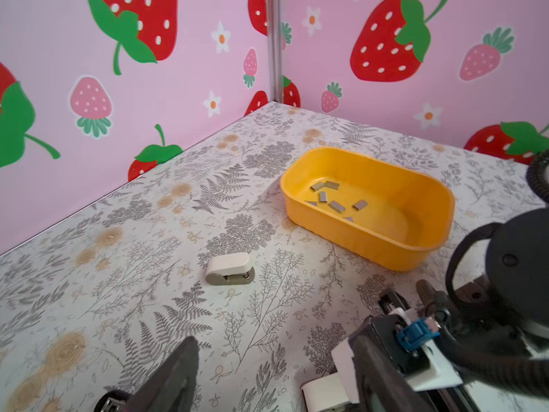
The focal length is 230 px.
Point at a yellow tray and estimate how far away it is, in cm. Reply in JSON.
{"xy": [395, 230], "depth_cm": 37.8}
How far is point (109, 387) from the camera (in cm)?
24.9
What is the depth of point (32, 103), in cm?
36.7
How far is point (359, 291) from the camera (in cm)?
31.3
